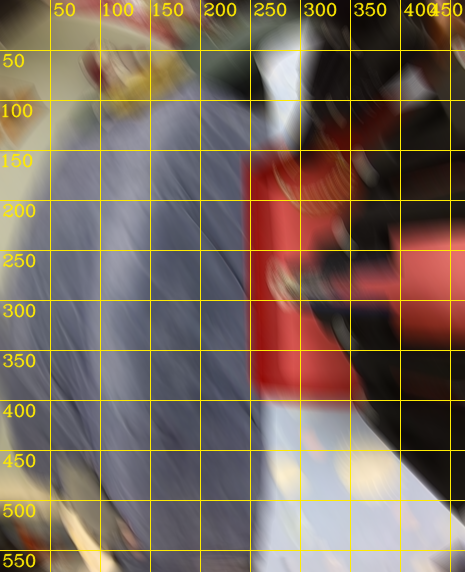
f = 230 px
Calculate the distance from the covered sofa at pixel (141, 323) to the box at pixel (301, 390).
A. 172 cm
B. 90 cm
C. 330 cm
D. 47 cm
D.

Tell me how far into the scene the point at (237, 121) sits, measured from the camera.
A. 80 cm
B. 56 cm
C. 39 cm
A.

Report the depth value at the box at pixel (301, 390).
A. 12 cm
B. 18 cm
B.

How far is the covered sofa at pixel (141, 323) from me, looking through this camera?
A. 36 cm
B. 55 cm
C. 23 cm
B.

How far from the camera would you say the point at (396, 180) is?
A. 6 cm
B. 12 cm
A.

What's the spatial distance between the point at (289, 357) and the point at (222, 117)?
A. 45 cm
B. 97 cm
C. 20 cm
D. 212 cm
B.

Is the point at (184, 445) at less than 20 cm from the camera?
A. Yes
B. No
B.

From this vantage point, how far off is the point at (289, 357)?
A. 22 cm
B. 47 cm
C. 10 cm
A.

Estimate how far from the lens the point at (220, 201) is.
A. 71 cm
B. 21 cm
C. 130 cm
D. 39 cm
A.

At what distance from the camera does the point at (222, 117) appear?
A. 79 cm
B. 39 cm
A.

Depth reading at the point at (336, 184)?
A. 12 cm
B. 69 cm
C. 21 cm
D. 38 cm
C.

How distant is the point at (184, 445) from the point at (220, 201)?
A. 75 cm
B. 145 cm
A.

